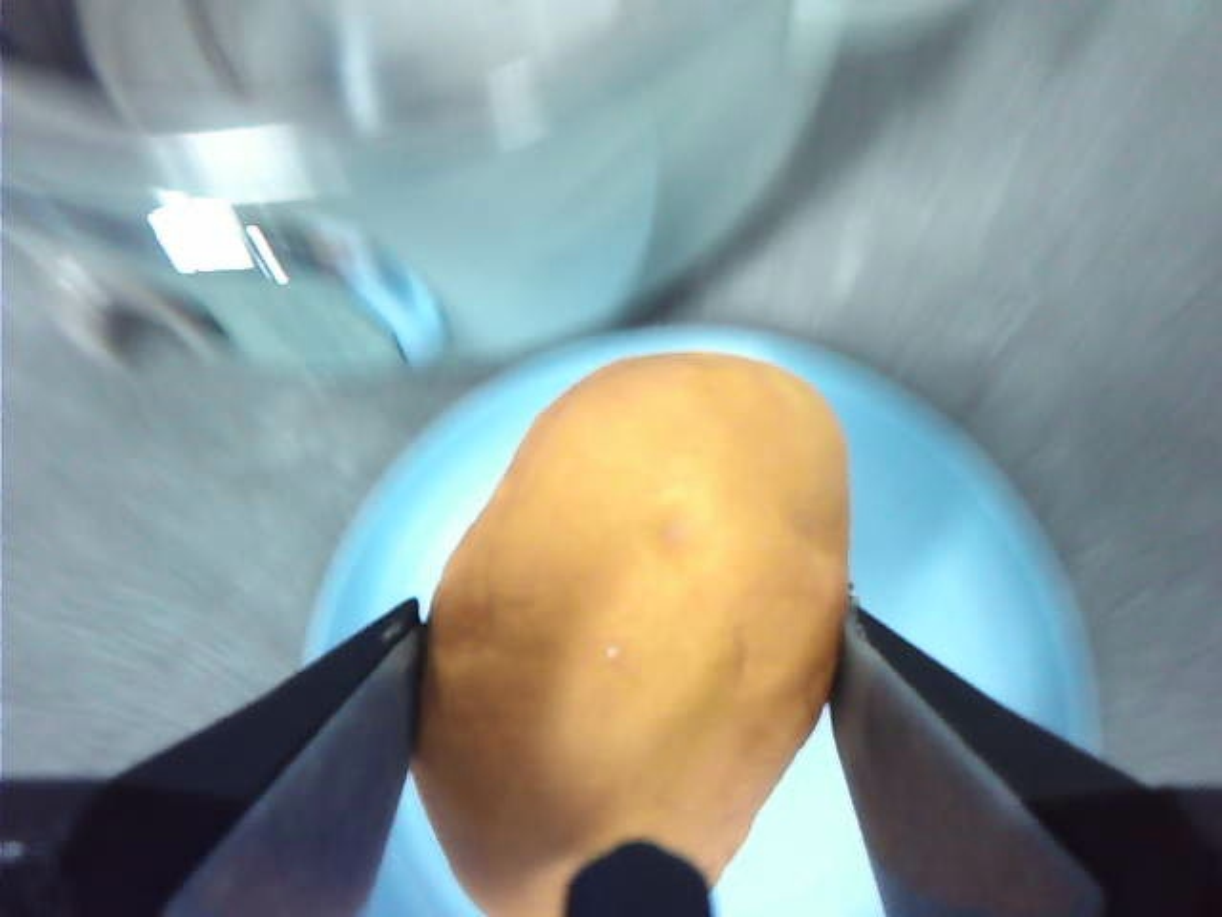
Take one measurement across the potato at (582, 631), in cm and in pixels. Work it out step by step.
True span ≈ 5.4 cm
Endpoints: (431, 613), (833, 663)
Apparent span = √((833 - 431)² + (663 - 613)²) = 405 px
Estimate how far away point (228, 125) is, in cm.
13.3
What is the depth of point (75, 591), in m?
0.26
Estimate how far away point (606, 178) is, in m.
0.17
